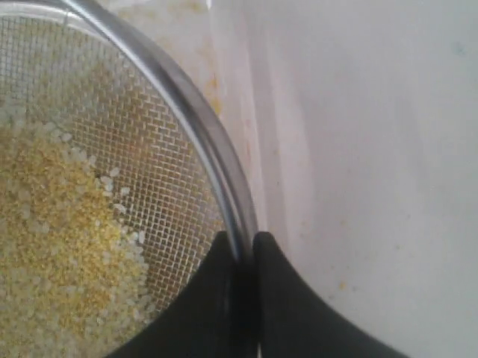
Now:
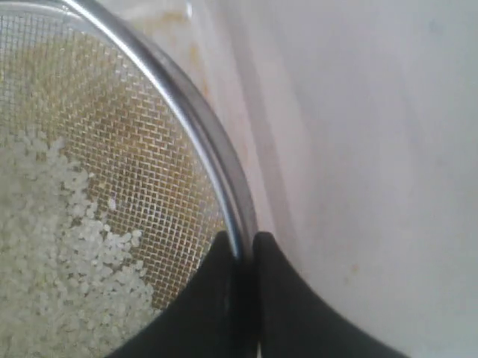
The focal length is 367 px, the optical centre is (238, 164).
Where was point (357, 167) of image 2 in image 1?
[348, 207]
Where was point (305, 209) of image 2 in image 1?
[295, 241]
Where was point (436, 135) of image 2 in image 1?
[427, 185]
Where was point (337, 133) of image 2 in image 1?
[332, 172]
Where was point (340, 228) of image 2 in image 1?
[326, 263]
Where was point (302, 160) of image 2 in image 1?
[295, 194]
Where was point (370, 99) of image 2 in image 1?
[366, 143]
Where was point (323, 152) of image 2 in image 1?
[316, 189]
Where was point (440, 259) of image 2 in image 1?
[419, 302]
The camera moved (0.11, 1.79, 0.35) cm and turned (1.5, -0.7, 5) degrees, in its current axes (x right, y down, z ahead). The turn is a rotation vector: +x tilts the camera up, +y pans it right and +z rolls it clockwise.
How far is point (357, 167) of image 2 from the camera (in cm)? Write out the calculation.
Match in image 1: (348, 207)
Lens distortion: small
Corrected for the turn = (348, 207) rotated by (-1.5, 0.7, -5) degrees = (357, 207)
Shift in y = 207 − 167 = 40 px
Pixels from centre = 207 − 164 = 43 px
Depth = (focal length × move down − pixels from centre × move ahead) ÷ shift = (367 × 1.79 − 43 × 0.35) ÷ 40 = (656.93 − 15.05) ÷ 40 = 641.88 ÷ 40 = 16.0 cm
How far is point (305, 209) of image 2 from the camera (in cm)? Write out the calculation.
Match in image 1: (295, 241)
Lens distortion: small
Corrected for the turn = (295, 241) rotated by (-1.5, 0.7, -5) degrees = (307, 246)
Shift in y = 246 − 209 = 37 px
Pixels from centre = 246 − 164 = 82 px
Depth = (focal length × move down − pixels from centre × move ahead) ÷ shift = (367 × 1.79 − 82 × 0.35) ÷ 37 = (656.93 − 28.7) ÷ 37 = 628.23 ÷ 37 = 17.0 cm
